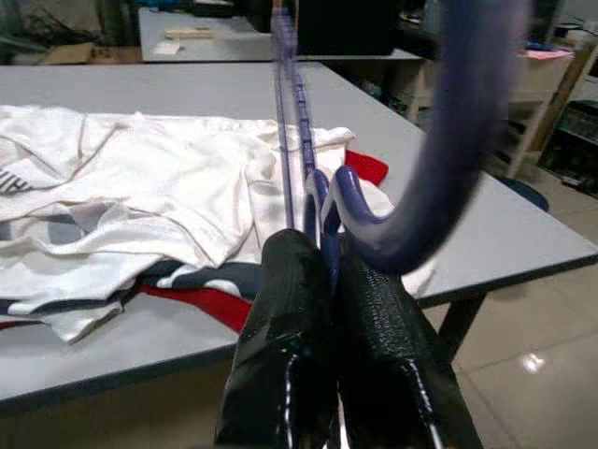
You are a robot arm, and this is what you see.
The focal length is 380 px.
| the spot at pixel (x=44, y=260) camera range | 26 cm. |
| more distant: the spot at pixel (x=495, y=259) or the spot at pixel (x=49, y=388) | The spot at pixel (x=495, y=259). |
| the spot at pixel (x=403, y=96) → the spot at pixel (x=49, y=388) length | 107 cm. |
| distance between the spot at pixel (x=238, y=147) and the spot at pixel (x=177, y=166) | 7 cm. |
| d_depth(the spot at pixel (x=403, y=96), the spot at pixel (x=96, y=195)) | 78 cm. |
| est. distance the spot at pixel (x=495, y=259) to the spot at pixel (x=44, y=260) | 36 cm. |
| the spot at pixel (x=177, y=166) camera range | 36 cm. |
